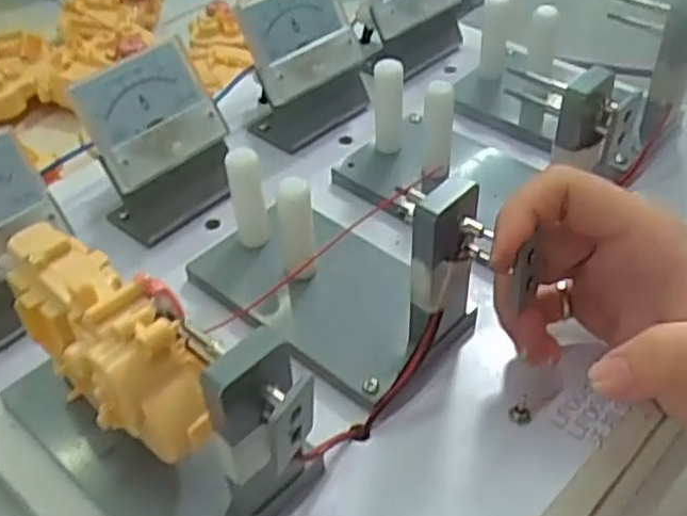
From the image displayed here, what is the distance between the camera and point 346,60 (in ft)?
1.48

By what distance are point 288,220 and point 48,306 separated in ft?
0.36

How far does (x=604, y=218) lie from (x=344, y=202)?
0.575 feet

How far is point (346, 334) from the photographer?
39.8cm

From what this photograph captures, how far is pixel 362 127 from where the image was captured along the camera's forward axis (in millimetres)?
454

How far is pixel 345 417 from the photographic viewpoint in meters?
0.31

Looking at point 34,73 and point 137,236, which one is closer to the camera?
point 137,236

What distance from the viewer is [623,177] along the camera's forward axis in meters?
0.40

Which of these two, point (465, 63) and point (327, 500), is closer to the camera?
point (327, 500)

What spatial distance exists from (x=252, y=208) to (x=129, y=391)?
0.14 metres

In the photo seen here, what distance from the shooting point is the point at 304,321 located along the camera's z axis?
405 millimetres

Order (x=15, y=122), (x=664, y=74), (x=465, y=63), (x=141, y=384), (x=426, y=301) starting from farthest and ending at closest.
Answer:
(x=15, y=122) > (x=465, y=63) > (x=664, y=74) > (x=426, y=301) > (x=141, y=384)

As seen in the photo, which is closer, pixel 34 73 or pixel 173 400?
pixel 173 400

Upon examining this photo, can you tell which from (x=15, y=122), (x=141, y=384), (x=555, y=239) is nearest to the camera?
(x=141, y=384)

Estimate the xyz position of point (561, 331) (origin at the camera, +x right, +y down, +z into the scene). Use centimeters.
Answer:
(9.1, 3.1, 32.5)

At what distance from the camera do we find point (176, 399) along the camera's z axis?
24.6 cm

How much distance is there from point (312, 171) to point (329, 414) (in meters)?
0.15

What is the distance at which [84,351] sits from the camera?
245mm

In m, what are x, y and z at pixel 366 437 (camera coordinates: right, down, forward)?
(0.009, 0.071, 0.306)

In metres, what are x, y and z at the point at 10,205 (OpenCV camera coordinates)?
(-0.146, -0.023, 0.339)

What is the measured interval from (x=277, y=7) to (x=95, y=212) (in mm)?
150

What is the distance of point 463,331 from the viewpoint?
334 millimetres
